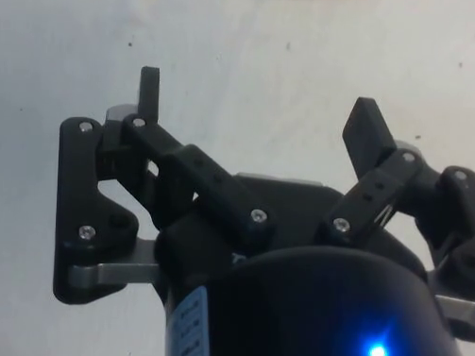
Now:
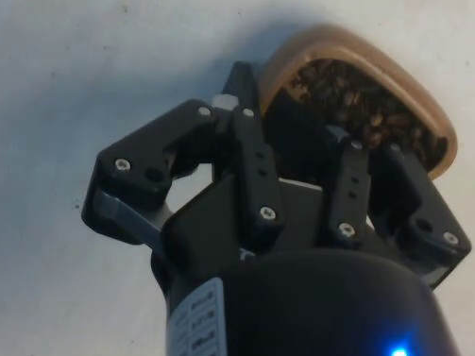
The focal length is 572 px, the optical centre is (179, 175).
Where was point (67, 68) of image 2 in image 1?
out of view
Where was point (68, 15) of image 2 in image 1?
out of view
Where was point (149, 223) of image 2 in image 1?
moved
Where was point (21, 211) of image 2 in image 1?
[89, 52]
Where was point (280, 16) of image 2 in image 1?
out of view
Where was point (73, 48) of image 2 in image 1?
out of view
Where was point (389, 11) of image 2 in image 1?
out of view
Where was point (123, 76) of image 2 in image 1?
out of view
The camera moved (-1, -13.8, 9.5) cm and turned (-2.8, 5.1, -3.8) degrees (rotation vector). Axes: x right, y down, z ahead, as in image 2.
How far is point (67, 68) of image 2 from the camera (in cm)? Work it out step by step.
In image 1: out of view, so can't triangulate
Depth by eye: about 26.8 cm
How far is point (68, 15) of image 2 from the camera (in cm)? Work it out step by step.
In image 1: out of view, so can't triangulate
Depth by eye: about 25.3 cm
